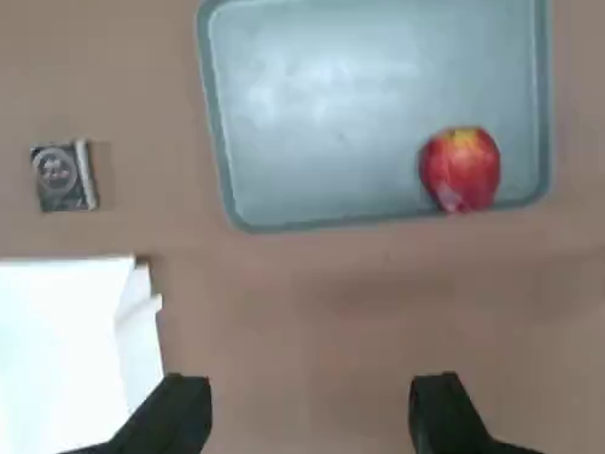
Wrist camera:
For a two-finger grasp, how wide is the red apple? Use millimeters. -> Roughly 77 millimeters.
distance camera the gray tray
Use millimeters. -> Roughly 483 millimeters.
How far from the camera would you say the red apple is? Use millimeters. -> Roughly 459 millimeters.
